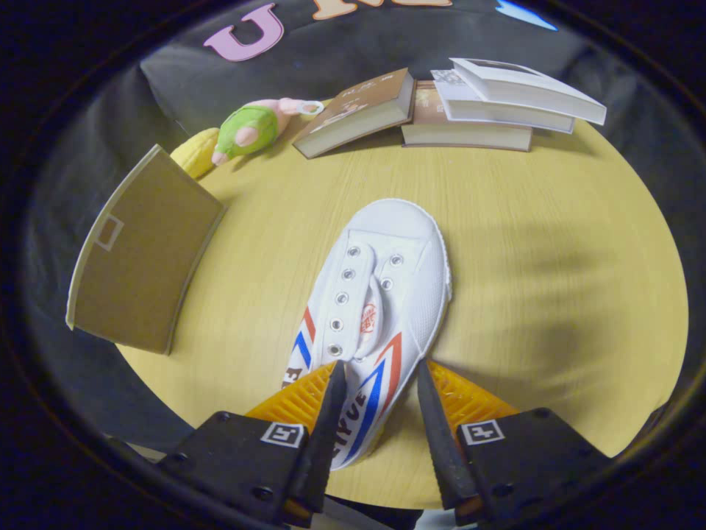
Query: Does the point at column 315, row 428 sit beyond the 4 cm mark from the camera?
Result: yep
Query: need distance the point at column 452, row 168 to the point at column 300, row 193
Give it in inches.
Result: 7.2 in
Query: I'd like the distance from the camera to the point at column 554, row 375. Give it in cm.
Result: 11.5 cm
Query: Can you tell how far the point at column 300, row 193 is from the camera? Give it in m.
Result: 0.288 m
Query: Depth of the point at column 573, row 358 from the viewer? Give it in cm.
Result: 11.2 cm
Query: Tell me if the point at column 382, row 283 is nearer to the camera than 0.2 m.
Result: yep
